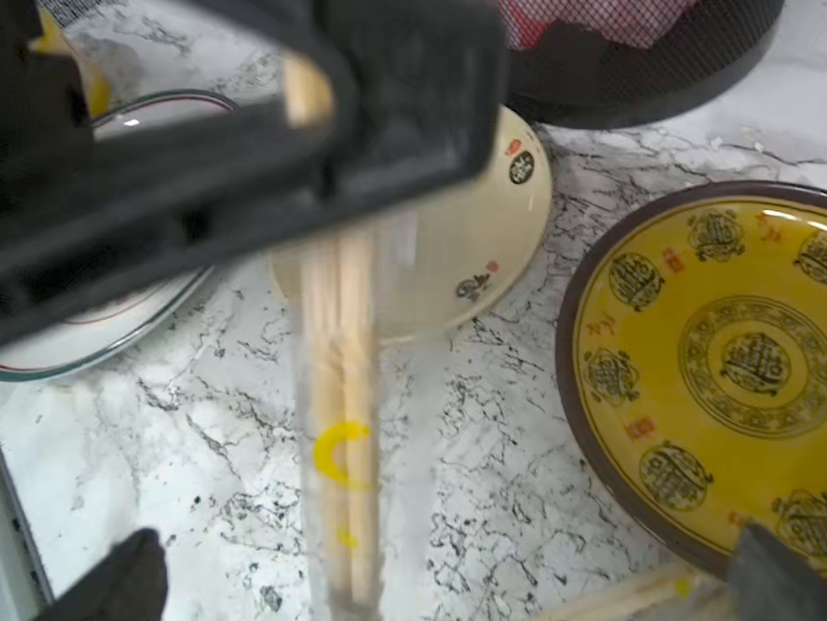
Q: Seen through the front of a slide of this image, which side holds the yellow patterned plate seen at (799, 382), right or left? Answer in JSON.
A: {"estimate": "right"}
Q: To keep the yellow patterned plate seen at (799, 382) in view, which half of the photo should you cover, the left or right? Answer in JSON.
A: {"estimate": "left"}
